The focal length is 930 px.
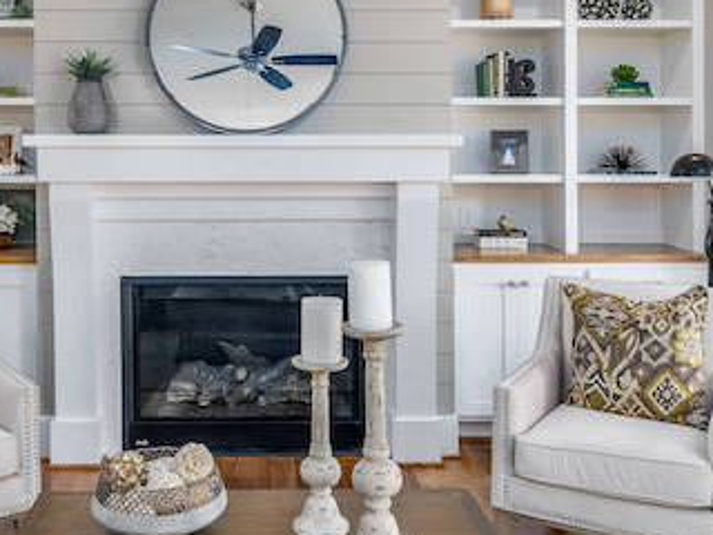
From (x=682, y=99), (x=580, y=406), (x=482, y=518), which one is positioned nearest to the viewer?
(x=482, y=518)

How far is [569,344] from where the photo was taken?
3.34 meters

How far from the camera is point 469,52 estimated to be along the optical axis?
468cm

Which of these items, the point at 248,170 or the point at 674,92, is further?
the point at 674,92

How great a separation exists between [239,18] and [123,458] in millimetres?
2322

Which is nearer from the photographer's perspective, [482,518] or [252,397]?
[482,518]

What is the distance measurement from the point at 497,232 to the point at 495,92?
659mm

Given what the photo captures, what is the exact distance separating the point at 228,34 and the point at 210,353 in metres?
1.39

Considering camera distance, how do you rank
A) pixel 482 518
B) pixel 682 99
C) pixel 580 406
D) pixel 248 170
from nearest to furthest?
pixel 482 518, pixel 580 406, pixel 248 170, pixel 682 99

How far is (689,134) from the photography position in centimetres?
456

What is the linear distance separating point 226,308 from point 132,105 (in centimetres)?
97

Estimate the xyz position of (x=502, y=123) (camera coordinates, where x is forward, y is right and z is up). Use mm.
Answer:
(4754, 712, 720)

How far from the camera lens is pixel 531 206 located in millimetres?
4825

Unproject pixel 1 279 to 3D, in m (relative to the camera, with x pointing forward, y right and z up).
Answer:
(3.99, -1.58, -0.06)

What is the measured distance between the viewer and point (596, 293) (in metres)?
3.31

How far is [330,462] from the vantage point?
2132 millimetres

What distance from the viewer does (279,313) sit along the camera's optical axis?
406 centimetres

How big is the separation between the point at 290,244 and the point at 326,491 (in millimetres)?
1944

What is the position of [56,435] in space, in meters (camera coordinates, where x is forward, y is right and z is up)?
(3.87, -1.28, -0.72)

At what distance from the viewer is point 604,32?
185 inches

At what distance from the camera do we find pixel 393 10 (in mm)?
4021

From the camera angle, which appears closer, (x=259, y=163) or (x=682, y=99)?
(x=259, y=163)

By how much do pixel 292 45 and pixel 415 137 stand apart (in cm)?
65
